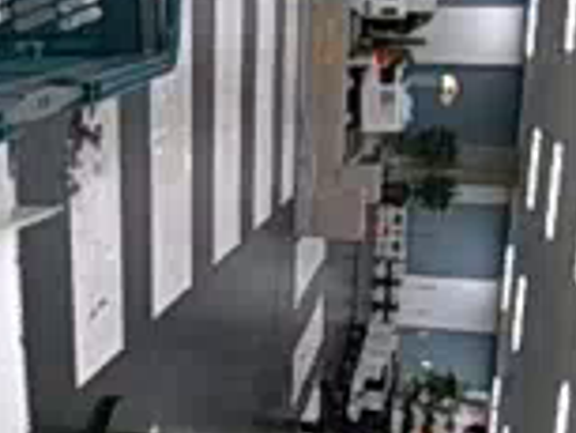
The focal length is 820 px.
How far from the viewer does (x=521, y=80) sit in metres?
12.38

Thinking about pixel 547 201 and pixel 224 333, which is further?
pixel 547 201

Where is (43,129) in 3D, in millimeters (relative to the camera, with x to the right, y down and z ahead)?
(-678, -238, 2241)

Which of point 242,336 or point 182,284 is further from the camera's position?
point 242,336

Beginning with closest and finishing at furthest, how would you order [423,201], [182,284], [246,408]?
[182,284]
[246,408]
[423,201]

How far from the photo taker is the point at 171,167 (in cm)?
336.6

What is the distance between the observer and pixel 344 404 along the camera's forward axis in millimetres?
9746

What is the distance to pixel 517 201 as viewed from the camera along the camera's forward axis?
12.51 m

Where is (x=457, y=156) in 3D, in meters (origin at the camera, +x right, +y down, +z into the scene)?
(2.545, -0.896, 12.669)

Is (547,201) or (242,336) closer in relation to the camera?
(242,336)

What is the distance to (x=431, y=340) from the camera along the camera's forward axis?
41.916 ft

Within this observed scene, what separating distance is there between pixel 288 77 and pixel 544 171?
6.36 meters

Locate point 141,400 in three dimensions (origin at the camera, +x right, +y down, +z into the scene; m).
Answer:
(-0.583, 0.732, 3.168)

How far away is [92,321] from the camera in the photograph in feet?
8.68

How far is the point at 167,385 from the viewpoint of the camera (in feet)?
11.47

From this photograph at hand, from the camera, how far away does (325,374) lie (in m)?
9.53

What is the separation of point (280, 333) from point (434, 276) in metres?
6.95

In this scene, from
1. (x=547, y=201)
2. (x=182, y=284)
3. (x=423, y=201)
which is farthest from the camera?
(x=423, y=201)

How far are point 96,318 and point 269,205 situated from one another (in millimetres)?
2990

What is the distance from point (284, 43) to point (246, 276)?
1752mm

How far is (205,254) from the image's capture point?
3976 mm

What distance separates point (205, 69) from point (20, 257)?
1859 mm

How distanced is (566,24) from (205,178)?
25.639ft
